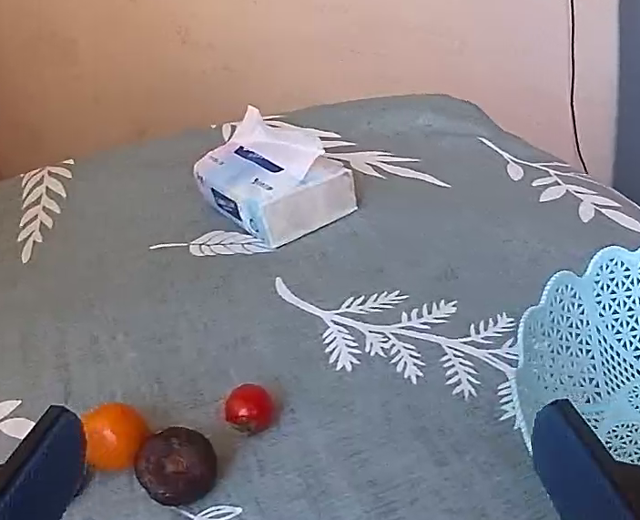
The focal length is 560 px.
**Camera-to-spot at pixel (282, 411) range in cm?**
30.9

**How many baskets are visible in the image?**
One basket.

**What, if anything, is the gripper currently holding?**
It is holding nothing.

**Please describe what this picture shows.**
The picture shows a grey tablecloth with a white leaf pattern, on which rest a pack of tissues, a light blue perforated basket, and orange, dark and red round items resembling produce, with two dark gripper fingers at the lower edges.

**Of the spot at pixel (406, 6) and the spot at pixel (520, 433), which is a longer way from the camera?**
spot at pixel (406, 6)

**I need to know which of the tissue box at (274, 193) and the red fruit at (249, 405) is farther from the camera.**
tissue box

